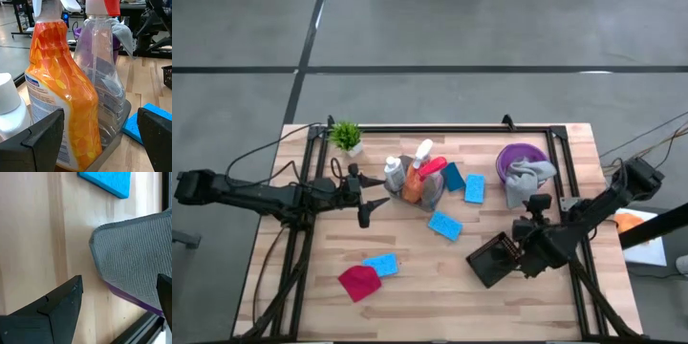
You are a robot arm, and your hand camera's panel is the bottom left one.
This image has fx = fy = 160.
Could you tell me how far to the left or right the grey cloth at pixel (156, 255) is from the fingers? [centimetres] About 3.1 cm right.
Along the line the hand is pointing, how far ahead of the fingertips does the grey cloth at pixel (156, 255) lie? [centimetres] 2.9 cm in the pointing direction.
